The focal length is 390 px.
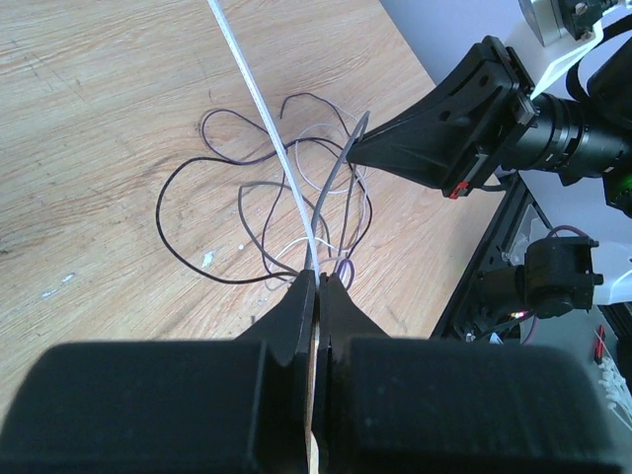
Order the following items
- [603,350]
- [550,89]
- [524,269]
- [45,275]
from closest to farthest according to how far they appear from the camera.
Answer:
[45,275], [524,269], [550,89], [603,350]

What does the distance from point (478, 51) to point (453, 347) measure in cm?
28.4

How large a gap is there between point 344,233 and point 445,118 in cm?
19.8

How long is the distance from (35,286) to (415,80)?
1.938 ft

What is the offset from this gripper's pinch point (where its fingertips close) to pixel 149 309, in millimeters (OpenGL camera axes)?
(-126, -39, -154)

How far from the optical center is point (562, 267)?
0.44 meters

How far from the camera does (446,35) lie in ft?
2.19

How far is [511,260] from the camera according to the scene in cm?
63.8

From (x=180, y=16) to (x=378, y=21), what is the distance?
34.8 cm

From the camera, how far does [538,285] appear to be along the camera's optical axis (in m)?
0.45

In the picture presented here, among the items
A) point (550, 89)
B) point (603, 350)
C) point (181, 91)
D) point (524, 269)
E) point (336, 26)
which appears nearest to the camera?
point (181, 91)

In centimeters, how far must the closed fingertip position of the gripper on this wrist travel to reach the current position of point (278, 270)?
23.6

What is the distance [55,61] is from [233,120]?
0.16m

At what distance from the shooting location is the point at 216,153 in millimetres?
379

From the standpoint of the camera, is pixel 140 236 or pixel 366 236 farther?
pixel 366 236

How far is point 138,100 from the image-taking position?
1.138 ft

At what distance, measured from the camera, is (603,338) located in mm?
752

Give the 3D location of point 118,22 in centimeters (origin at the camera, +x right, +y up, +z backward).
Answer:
(-18.4, 20.1, -35.6)

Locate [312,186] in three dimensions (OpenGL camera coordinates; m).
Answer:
(-0.004, 0.059, -0.438)

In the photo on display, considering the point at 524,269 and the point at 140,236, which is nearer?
the point at 140,236

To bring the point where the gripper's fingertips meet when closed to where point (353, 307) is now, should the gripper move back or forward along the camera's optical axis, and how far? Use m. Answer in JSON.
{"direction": "back", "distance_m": 0.047}

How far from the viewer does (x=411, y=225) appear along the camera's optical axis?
522 mm

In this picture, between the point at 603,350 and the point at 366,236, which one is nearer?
the point at 366,236

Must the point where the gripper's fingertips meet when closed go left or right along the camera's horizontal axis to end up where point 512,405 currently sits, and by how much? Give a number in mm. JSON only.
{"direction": "right", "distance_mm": 22}

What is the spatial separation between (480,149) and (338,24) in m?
0.38

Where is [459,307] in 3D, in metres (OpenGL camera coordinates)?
(0.192, -0.093, -0.516)

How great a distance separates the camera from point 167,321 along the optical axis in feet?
1.01
